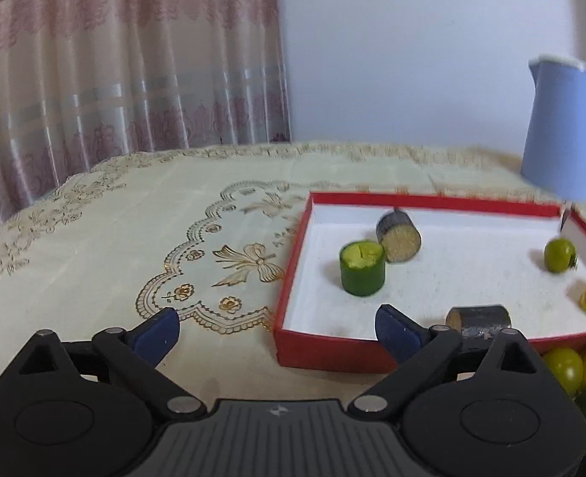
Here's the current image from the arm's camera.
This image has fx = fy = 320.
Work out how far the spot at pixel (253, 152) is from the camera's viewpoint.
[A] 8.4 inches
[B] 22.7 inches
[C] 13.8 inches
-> B
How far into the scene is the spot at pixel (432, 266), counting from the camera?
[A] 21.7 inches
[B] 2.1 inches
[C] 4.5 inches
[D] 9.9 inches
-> D
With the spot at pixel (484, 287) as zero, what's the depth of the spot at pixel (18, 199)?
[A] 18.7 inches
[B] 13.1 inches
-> B
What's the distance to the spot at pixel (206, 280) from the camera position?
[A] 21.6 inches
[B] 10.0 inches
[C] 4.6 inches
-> B
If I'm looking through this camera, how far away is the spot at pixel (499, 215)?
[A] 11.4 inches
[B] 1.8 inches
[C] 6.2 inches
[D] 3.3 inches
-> A
